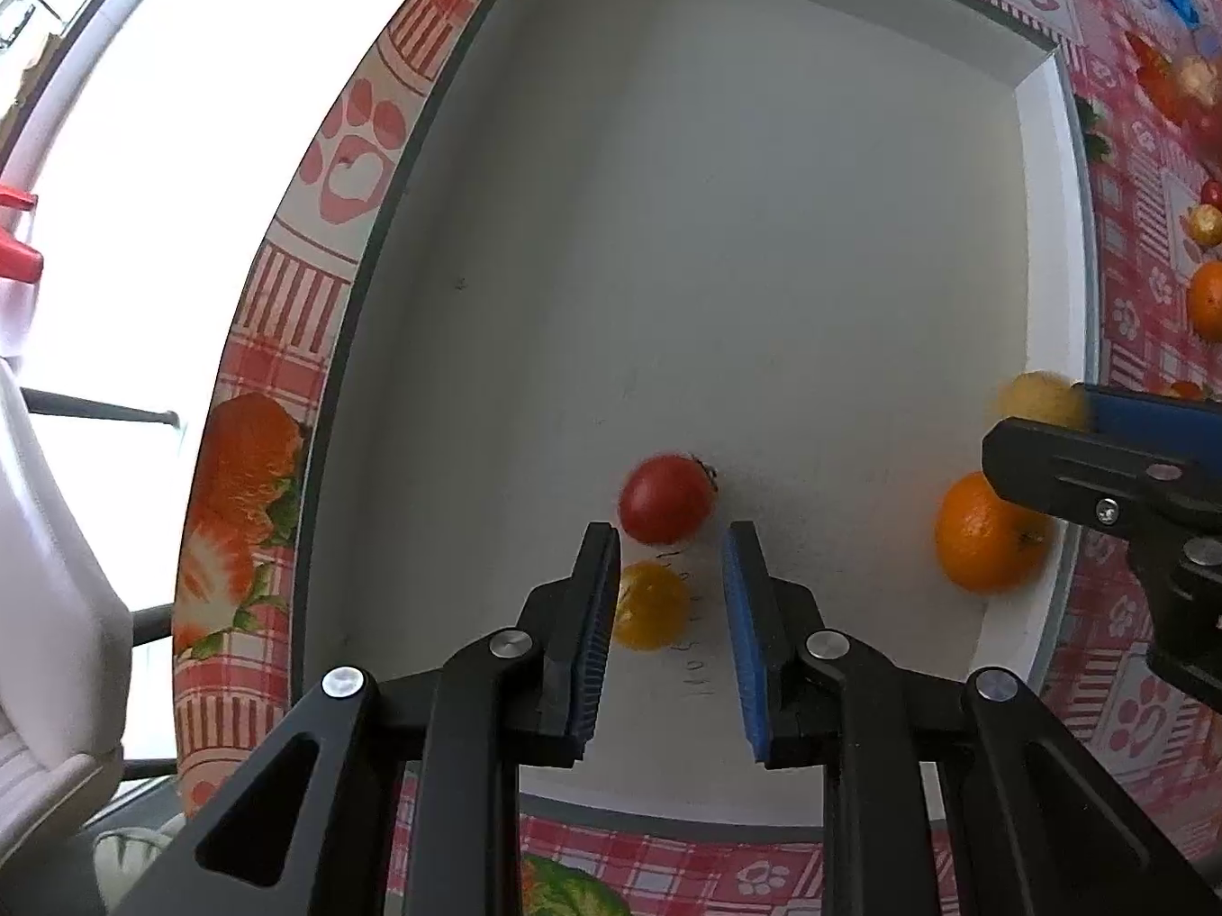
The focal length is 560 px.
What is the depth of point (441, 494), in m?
0.15
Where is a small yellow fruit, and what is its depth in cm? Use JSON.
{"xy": [1038, 395], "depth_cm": 11.7}
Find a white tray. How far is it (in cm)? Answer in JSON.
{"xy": [744, 196], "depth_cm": 17.0}
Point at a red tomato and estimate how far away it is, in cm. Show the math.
Pixel: (664, 502)
Endpoints: (619, 499), (714, 499)
Apparent size = 714 - 619 = 95 px
Actual size: about 2.4 cm
Depth = focal length * actual size / apparent size = 560 * 2.4 / 95 = 14.1 cm
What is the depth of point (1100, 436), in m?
0.08
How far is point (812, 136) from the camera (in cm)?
17.5
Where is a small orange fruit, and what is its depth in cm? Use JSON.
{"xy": [989, 542], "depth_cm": 13.5}
